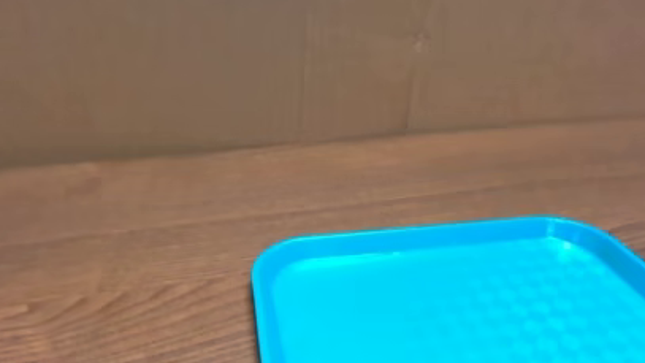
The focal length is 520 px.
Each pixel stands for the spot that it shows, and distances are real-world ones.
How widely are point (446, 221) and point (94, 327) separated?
0.313 meters

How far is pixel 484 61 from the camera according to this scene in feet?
2.181

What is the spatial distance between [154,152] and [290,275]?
11.29 inches

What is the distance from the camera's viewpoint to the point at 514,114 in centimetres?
71.6

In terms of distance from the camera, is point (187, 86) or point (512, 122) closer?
point (187, 86)

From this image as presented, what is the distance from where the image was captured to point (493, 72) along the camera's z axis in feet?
2.218

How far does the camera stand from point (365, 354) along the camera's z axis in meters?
0.324

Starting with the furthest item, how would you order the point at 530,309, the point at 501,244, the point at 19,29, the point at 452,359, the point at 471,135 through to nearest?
1. the point at 471,135
2. the point at 19,29
3. the point at 501,244
4. the point at 530,309
5. the point at 452,359

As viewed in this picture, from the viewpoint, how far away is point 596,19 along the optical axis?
681 millimetres

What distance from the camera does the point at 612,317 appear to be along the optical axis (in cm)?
36.4

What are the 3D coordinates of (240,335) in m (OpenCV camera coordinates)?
(-0.055, 0.103, 0.339)

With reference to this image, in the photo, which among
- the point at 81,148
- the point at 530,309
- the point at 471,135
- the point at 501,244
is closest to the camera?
the point at 530,309

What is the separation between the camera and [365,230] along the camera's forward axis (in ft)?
1.523

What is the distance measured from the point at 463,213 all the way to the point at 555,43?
1.057ft

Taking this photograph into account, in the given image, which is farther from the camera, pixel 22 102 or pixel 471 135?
pixel 471 135

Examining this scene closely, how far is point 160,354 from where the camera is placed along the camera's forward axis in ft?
1.049

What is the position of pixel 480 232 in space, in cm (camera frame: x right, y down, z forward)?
(13.6, 4.4, 44.4)

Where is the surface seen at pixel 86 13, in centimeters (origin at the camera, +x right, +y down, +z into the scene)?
(-23.5, -16.7, 51.4)

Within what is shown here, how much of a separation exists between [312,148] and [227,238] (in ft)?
0.708

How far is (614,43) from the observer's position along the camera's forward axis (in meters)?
0.705

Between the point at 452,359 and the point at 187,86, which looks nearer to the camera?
the point at 452,359

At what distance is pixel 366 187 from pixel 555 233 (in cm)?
18.4

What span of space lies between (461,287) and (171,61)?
1.245 feet
